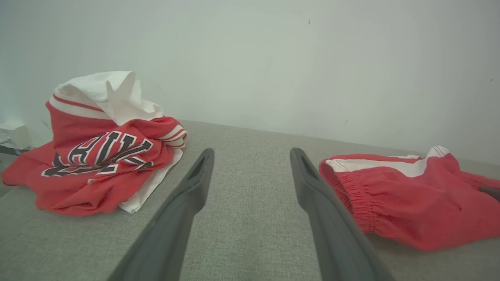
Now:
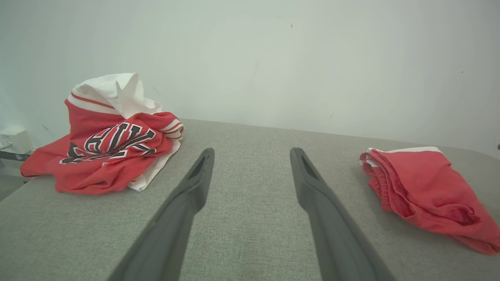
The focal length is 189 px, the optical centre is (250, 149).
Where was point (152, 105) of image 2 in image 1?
[151, 109]
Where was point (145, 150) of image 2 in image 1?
[140, 163]
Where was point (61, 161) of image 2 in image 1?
[44, 173]
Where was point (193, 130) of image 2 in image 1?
[197, 135]
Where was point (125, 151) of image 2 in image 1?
[115, 166]
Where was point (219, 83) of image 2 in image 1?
[227, 83]
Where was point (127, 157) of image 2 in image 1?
[118, 172]
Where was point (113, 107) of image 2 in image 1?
[103, 112]
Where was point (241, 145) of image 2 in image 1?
[252, 156]
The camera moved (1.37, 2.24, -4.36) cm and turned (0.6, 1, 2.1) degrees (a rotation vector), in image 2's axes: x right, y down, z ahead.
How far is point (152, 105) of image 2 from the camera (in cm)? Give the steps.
Same point in image 1: (151, 109)
Lens distortion: small
With the camera's turn undone = (151, 109) rotated by (-0.6, -1, -2.1) degrees = (146, 114)
Shift in y = 114 - 105 = 9 px, too small to triangulate
Depth by eye: about 29.6 cm
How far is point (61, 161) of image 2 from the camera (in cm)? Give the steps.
Same point in image 1: (44, 173)
Lens distortion: too large to triangulate
Depth by eye: about 25.2 cm
